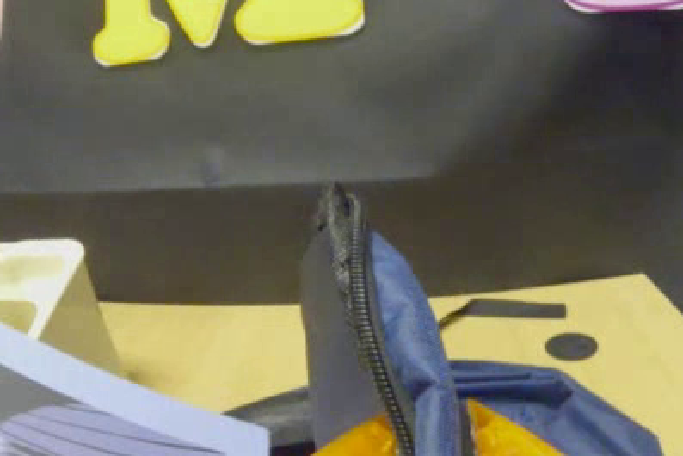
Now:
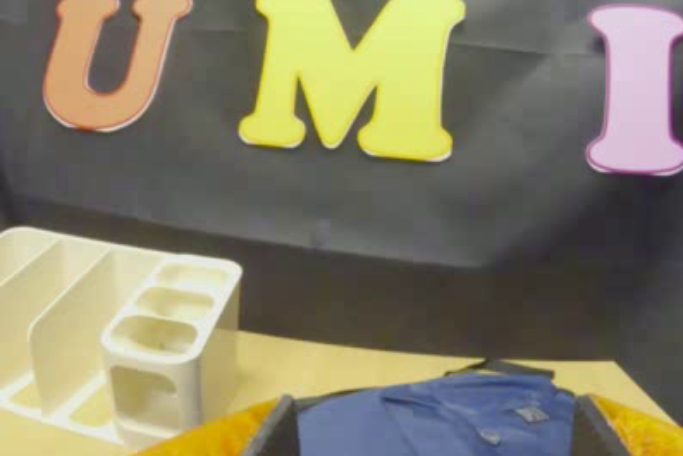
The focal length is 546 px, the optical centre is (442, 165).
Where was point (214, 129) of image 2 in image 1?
[67, 60]
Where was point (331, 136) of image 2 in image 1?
[202, 31]
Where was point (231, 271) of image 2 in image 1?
[70, 254]
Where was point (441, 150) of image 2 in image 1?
[350, 18]
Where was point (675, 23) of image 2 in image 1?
out of view
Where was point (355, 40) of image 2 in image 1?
out of view
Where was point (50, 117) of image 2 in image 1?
out of view
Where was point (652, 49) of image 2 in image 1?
out of view
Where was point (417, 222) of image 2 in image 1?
[338, 127]
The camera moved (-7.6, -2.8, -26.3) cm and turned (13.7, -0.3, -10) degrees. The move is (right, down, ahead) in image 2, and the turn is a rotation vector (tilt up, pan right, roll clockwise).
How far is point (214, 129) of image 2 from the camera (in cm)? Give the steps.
Match in image 1: (67, 60)
Lens distortion: too large to triangulate
Depth ≈ 87.6 cm
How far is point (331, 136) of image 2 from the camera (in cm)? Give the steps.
Match in image 1: (202, 31)
Lens distortion: too large to triangulate
Depth ≈ 88.3 cm
